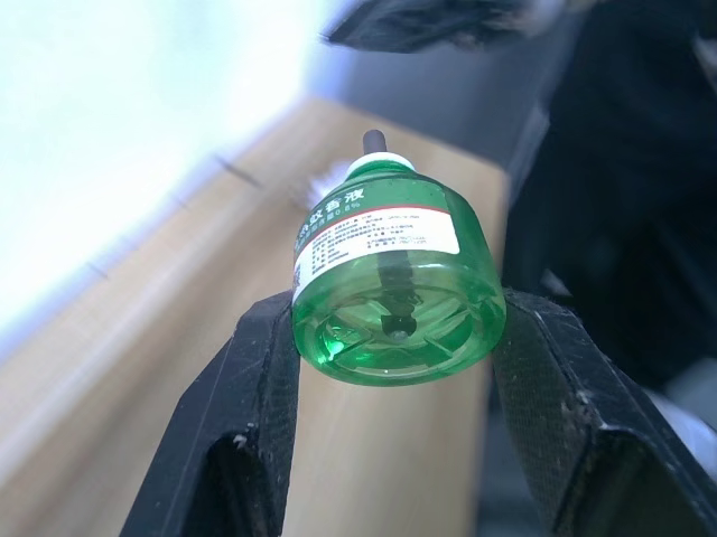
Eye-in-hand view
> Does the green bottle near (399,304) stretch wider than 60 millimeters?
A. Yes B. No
B.
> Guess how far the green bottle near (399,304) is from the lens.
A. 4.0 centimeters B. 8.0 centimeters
B.
